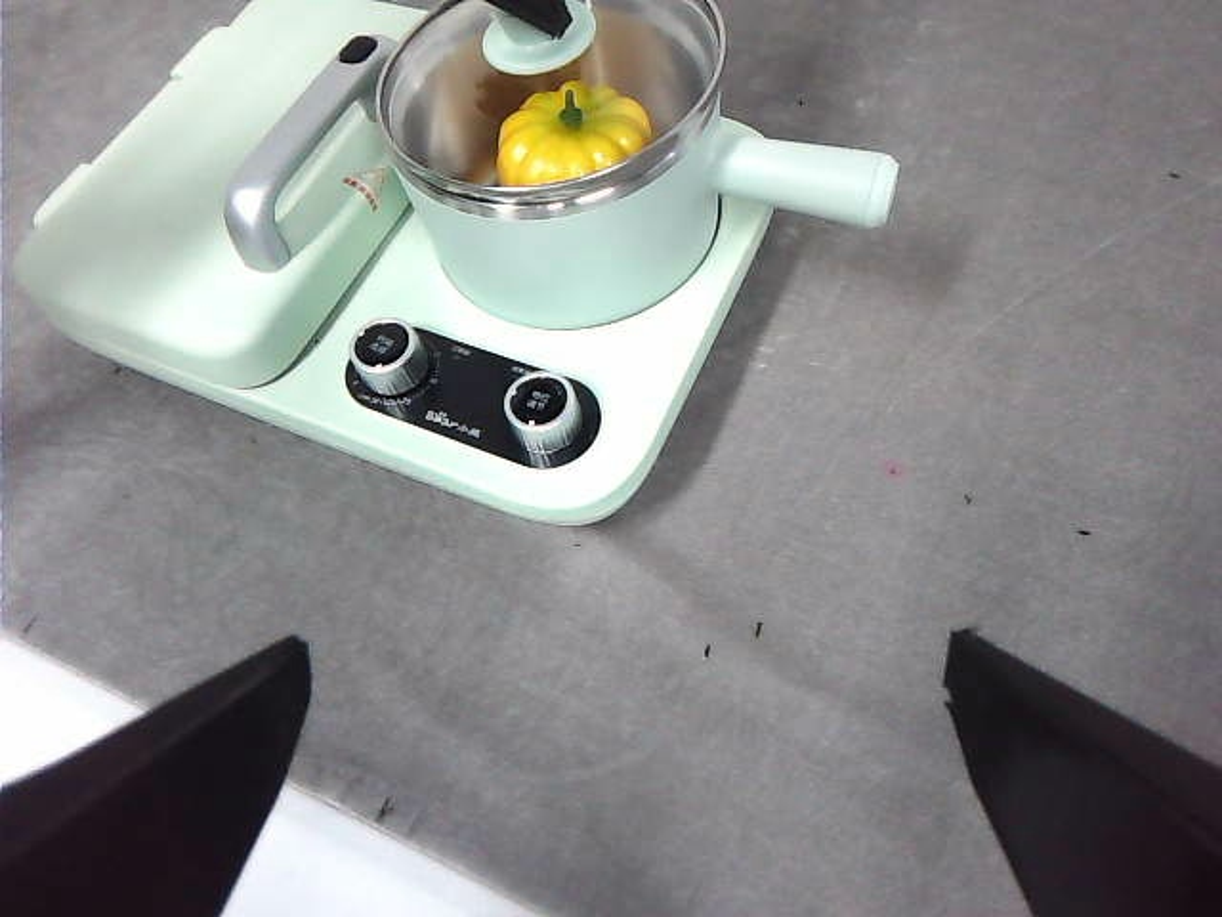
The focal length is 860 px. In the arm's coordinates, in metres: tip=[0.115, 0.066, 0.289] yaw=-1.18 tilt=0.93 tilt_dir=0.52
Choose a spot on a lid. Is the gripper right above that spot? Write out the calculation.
Lid: pixel (655, 48)
Going straight down, the gripper lands at: (733, 874)
Gap right in the image ≈ -0.012 m
Gap up in the image ≈ 0.347 m
Image right, in the arm's axes = (cos(yaw), sin(yaw)) = (cos(-1.18), sin(-1.18)) = (0.381, -0.925)
Image up, in the arm's axes = (-sin(yaw), cos(yaw)) = (0.925, 0.381)
Move = gap right * image right + gap up * image up = -0.012 * (0.381, -0.925) + 0.347 * (0.925, 0.381) = (0.316, 0.143) m
Goal = tip + move = (0.115, 0.066) + (0.316, 0.143) = (0.431, 0.209) m
Length of the move = sqrt(0.316^2 + 0.143^2) = 0.347 m
Lined up (within 0.02 m)? 0.347 >= 0.02, so no
